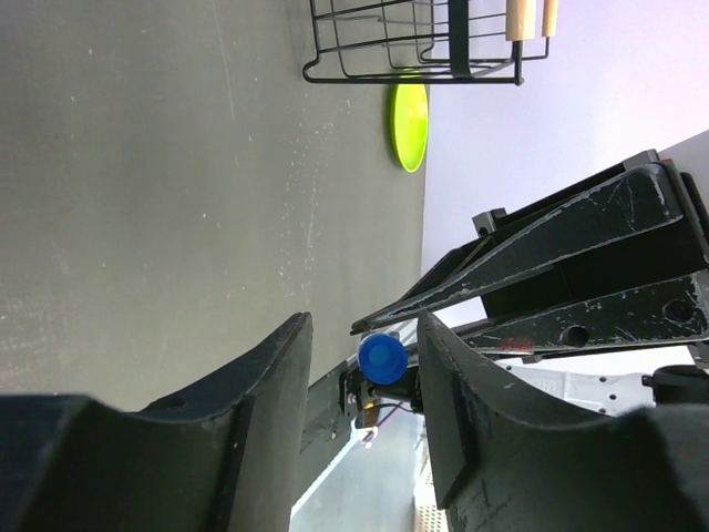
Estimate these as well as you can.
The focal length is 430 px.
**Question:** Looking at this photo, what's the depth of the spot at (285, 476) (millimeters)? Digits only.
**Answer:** 105

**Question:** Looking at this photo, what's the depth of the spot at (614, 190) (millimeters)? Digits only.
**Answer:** 149

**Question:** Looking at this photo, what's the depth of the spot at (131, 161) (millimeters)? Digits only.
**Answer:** 251

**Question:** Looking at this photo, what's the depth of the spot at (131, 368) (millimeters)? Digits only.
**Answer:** 265

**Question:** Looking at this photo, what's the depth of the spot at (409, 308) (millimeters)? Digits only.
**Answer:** 173

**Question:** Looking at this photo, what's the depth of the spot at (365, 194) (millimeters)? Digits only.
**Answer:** 559

